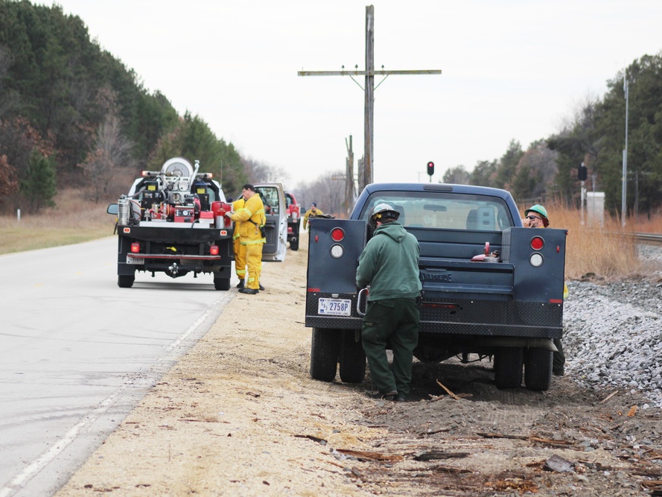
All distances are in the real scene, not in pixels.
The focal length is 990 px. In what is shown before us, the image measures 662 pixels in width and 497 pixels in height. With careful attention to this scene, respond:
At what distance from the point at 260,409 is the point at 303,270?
76.2 feet

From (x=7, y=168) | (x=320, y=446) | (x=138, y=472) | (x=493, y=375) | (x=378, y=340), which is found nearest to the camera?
(x=138, y=472)

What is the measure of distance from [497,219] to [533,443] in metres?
3.60

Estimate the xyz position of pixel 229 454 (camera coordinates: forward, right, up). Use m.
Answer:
(5.93, -0.61, -1.24)

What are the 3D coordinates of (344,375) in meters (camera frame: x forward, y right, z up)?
(9.70, 0.13, -1.24)

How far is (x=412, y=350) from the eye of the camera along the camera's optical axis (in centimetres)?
889

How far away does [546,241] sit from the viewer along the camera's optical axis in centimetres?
884

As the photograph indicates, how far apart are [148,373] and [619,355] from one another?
594cm

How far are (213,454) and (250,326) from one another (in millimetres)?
8120

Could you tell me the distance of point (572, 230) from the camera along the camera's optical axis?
2743 centimetres

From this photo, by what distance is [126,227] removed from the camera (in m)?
19.0

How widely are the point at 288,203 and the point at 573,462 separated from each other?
3509 centimetres

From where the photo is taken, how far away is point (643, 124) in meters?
69.6

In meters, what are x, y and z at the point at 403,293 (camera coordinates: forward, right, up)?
(8.57, 0.63, -0.39)

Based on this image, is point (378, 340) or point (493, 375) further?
point (493, 375)

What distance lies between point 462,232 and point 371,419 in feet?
8.49

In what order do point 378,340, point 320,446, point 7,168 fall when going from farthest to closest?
point 7,168 → point 378,340 → point 320,446

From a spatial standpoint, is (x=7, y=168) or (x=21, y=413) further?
(x=7, y=168)

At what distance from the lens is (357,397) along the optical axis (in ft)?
29.2

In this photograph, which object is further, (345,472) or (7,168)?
(7,168)

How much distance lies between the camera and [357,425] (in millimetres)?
7602

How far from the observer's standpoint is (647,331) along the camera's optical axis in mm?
13364

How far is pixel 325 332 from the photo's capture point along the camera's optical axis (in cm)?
936
